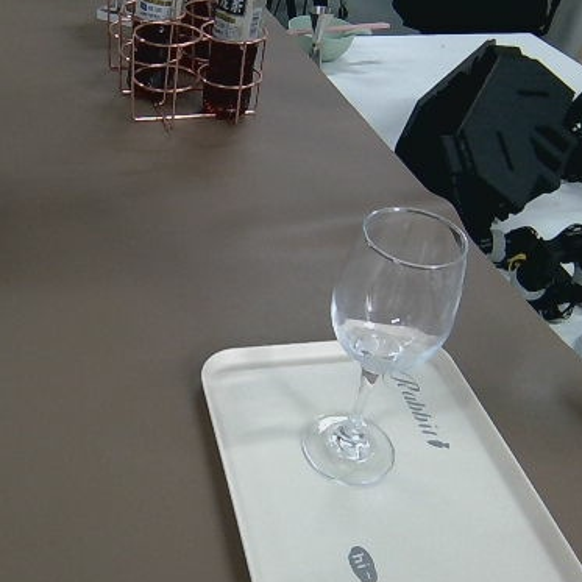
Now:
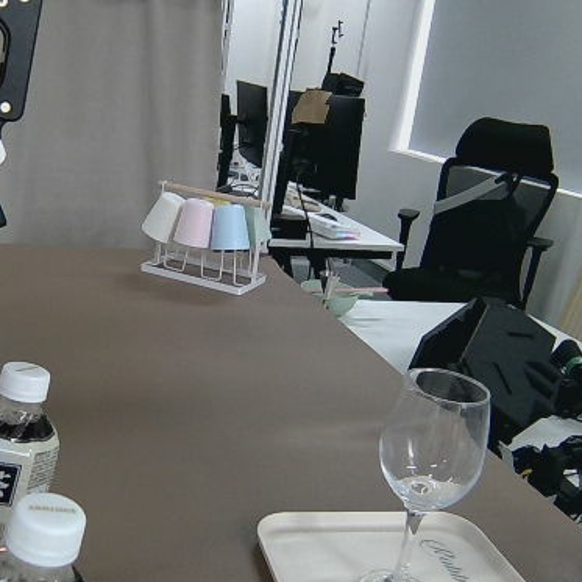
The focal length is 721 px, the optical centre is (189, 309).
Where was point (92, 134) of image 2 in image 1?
out of view
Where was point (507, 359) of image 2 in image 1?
[513, 127]
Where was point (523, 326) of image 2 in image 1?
[537, 81]
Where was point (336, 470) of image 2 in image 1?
[299, 283]
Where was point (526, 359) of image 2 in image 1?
[535, 124]
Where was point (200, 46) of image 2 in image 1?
out of view
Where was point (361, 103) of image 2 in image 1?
out of view
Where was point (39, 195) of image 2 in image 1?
out of view
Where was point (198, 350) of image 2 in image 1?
[157, 128]
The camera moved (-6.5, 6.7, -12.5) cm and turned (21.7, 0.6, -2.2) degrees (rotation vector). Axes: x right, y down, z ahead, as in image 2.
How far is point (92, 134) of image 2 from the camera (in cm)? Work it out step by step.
In image 1: out of view, so can't triangulate
Depth by eye ≈ 213.5 cm
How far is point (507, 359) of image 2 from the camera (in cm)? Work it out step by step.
In image 1: (513, 127)
Lens distortion: small
Without the rotation = (513, 127) rotated by (-21.7, -0.6, 2.2) degrees = (499, 417)
Disparity in y = 417 - 359 = 58 px
Pixels from centre = 417 - 309 = 108 px
Depth = (focal length · move down - pixels from centre · move ahead) / disparity = (721 · 6.7 - 108 · (-12.5)) / 58 = (4830.7 - (-1350)) / 58 = 6180.7 / 58 = 106.6 cm
